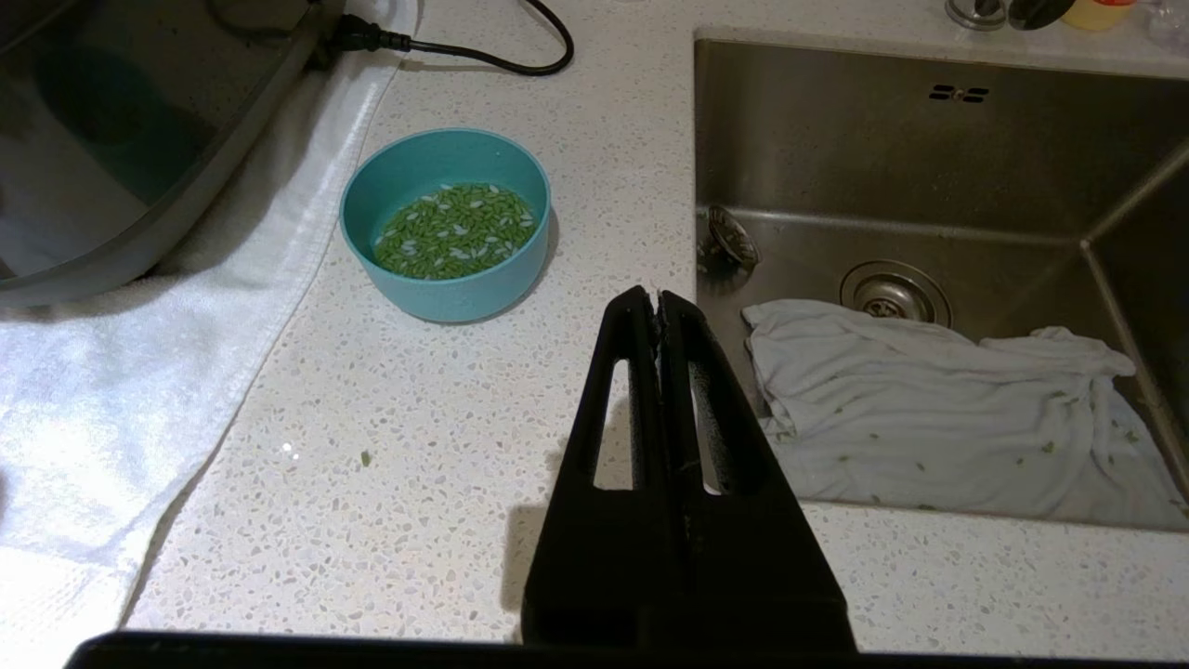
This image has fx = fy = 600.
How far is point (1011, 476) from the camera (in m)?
0.543
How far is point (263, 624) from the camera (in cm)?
26.7
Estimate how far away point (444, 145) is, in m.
0.352
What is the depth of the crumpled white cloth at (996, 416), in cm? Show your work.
Physical span ≈ 36.6 cm
Opposite edges: (762, 396), (1147, 429)
Apparent span = sqrt((1147 - 762)^2 + (429 - 396)^2) = 386 px
Depth = focal length * physical span / apparent span = 600 * 36.6 / 386 = 56.9 cm
